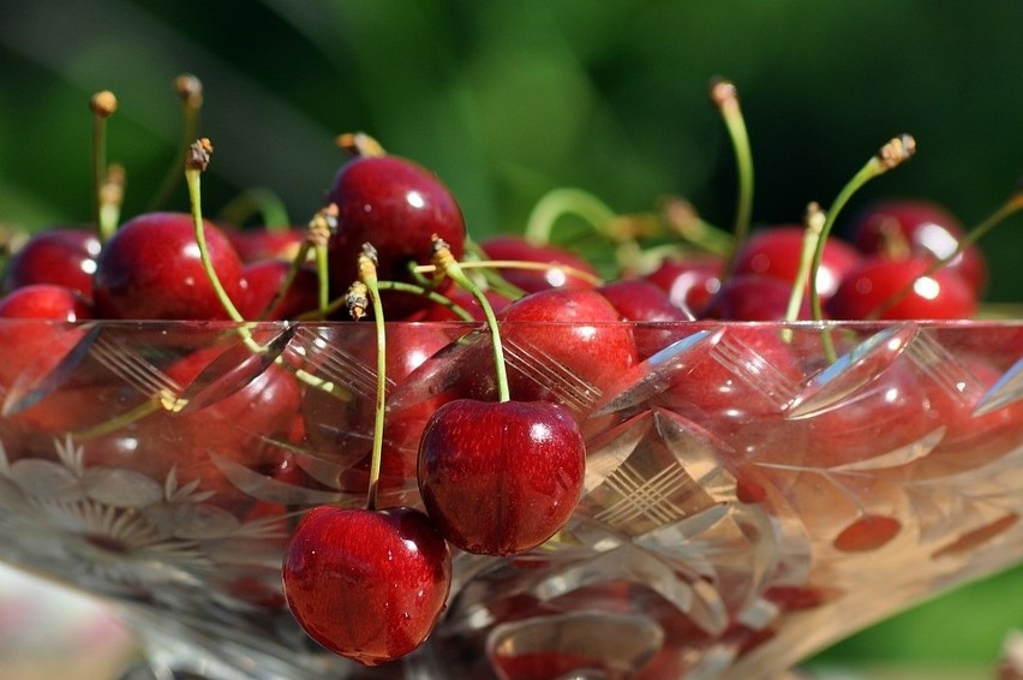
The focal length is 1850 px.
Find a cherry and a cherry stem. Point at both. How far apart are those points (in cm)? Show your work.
Cherry: pixel (501, 453), depth ≈ 25.4 cm
Cherry stem: pixel (381, 358), depth ≈ 26.4 cm
Gap in the image plane ≈ 2.1 cm
Depth gap = 26.4 − 25.4 = 1.0 cm
Distance = √(gap in the image plane² + depth gap²) = √(2.1² + 1.0²) = 2.3 cm
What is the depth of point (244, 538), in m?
0.293
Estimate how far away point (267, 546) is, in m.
0.294
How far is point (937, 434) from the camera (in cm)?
28.9
